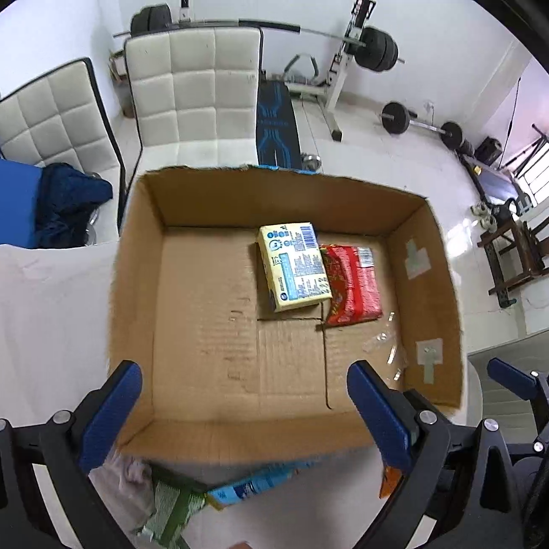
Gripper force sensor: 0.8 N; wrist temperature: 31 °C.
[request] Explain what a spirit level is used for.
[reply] A spirit level is used to check whether a surface is perfectly horizontal or vertical.
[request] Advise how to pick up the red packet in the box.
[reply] Grip it gently by its edges so that the wrapper doesn't tear and the contents aren't crushed.
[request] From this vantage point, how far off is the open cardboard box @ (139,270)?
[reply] 9.7 in
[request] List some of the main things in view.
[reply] In view are a cardboard box with packets in and near it, white chairs, barbells, a treadmill and two gripper arms with blue pads.
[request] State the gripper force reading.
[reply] The gripper force reading is 0.8 N.
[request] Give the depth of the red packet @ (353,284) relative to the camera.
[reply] 11.4 in
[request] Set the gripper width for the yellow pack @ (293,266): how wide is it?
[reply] 2.7 in
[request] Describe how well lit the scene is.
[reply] The scene is brightly and fairly evenly lit.
